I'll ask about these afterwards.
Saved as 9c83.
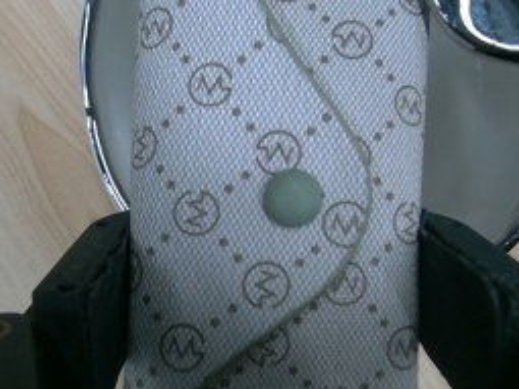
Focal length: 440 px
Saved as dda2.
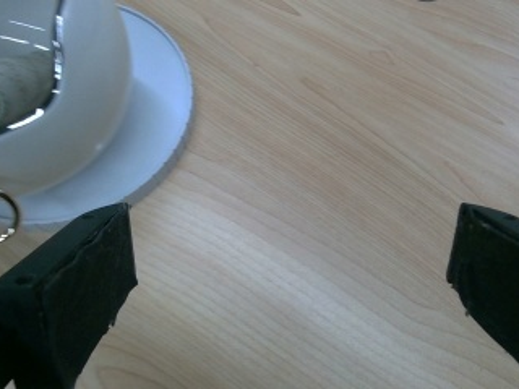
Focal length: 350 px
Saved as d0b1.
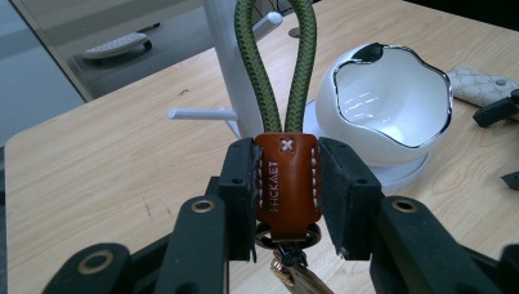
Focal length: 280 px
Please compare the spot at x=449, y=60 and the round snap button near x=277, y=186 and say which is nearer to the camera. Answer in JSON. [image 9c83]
{"estimate": "round snap button near x=277, y=186"}

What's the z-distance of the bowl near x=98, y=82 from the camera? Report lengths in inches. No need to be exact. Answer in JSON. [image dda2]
{"estimate_in": 6}

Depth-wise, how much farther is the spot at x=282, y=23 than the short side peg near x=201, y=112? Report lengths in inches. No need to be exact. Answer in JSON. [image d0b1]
{"estimate_in": 16}

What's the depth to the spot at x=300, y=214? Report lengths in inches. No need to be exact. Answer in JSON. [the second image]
{"estimate_in": 9}

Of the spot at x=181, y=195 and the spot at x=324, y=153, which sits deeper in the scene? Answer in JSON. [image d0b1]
{"estimate": "spot at x=181, y=195"}

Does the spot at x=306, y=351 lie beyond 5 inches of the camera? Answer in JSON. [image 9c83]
{"estimate": false}

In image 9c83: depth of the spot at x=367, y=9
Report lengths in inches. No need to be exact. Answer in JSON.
{"estimate_in": 3}

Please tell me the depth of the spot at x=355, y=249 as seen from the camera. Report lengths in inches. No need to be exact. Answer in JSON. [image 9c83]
{"estimate_in": 3}

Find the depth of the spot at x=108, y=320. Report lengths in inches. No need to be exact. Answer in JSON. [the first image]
{"estimate_in": 3}

